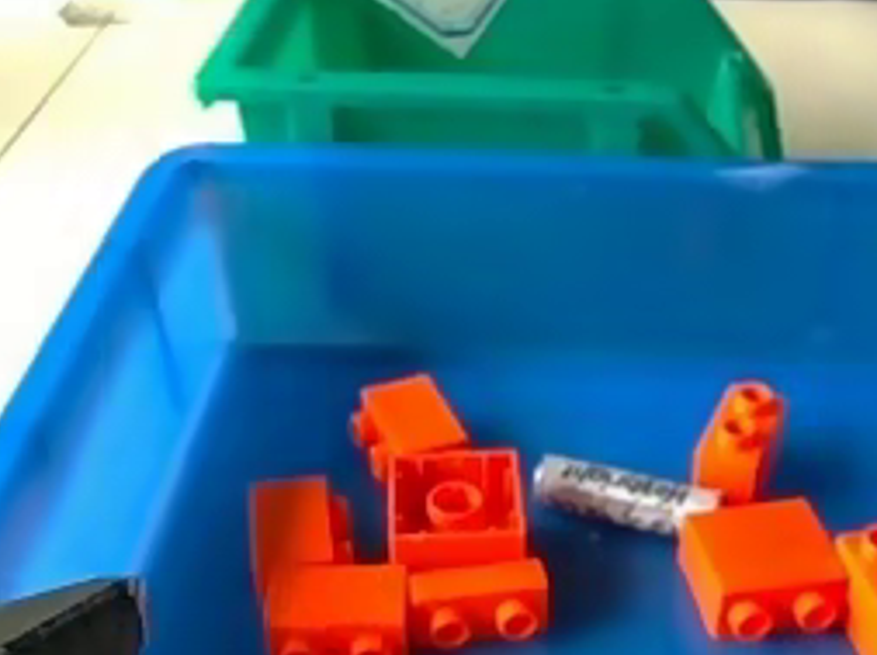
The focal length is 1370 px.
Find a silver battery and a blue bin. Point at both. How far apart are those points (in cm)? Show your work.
Silver battery: pixel (597, 490), depth ≈ 32.1 cm
Blue bin: pixel (119, 421), depth ≈ 31.2 cm
Offset in the image plane ≈ 11.1 cm
Depth offset = 32.1 − 31.2 = 0.9 cm
Total distance = √(offset in the image plane² + depth offset²) = √(11.1² + 0.9²) = 11.1 cm
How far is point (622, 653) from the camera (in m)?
0.296
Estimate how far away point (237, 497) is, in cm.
33.7
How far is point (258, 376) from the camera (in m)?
0.377
